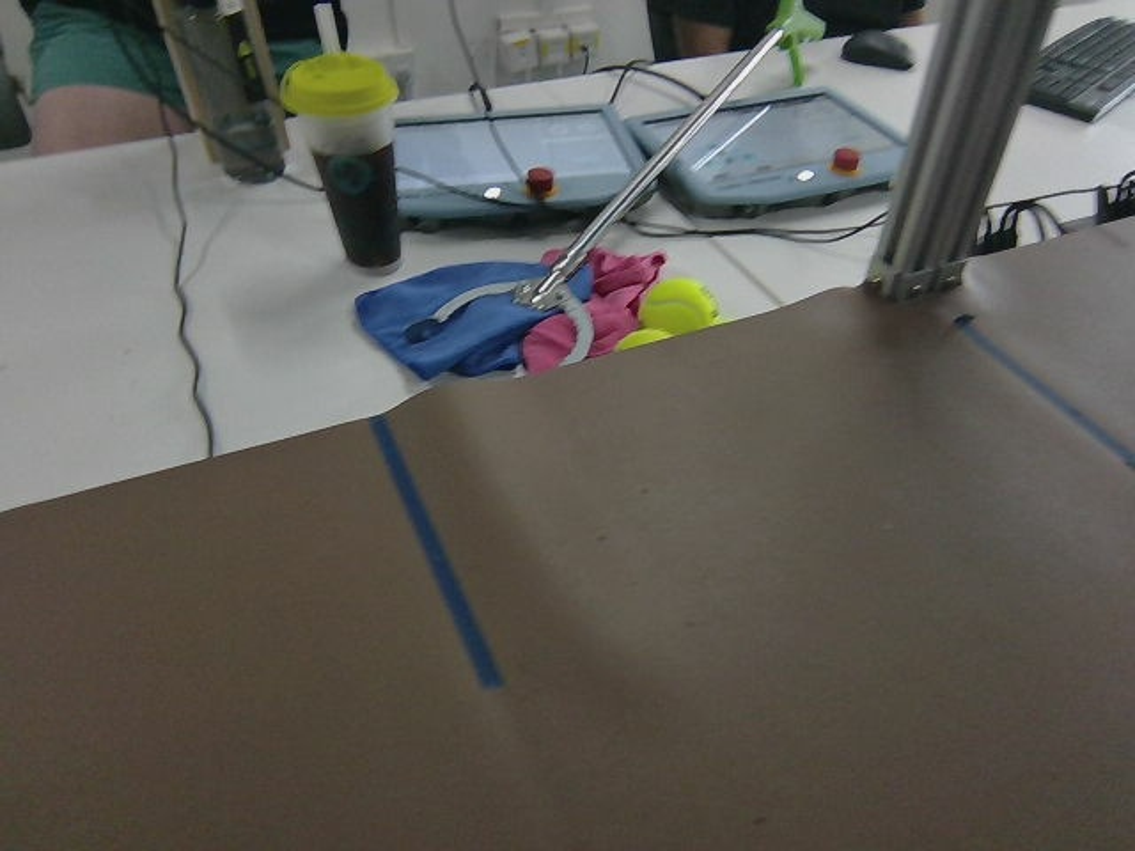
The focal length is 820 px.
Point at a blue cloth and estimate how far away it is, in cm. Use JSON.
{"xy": [479, 341], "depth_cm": 68.5}
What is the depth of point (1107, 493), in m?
0.497
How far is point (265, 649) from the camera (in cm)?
39.7
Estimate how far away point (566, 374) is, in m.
0.578
